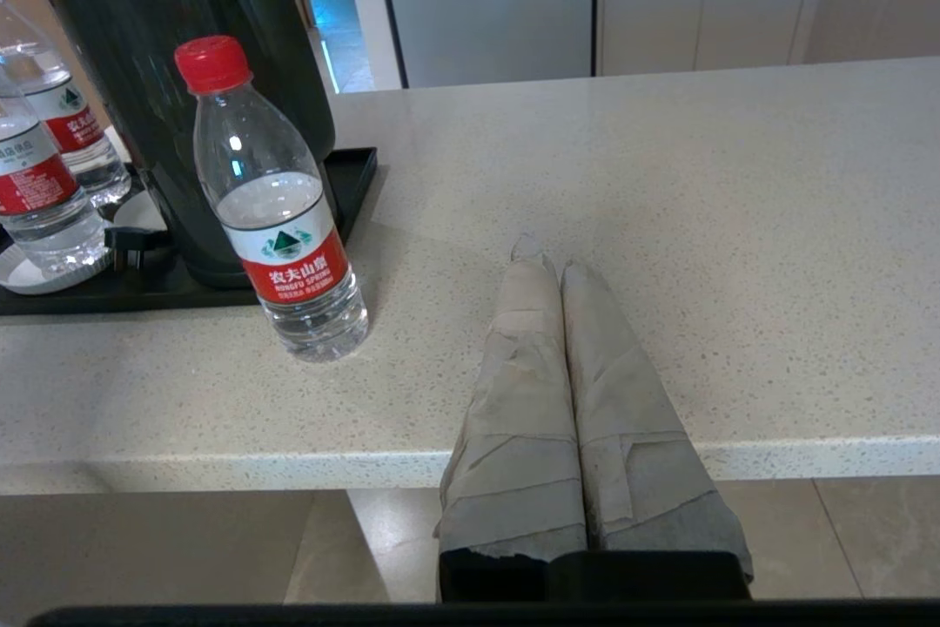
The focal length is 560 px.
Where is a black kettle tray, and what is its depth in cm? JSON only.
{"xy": [169, 290], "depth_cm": 46.2}
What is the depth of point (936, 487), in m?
1.175
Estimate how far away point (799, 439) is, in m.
0.314
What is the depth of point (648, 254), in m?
0.447
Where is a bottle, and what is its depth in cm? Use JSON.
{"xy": [253, 159], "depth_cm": 29.2}
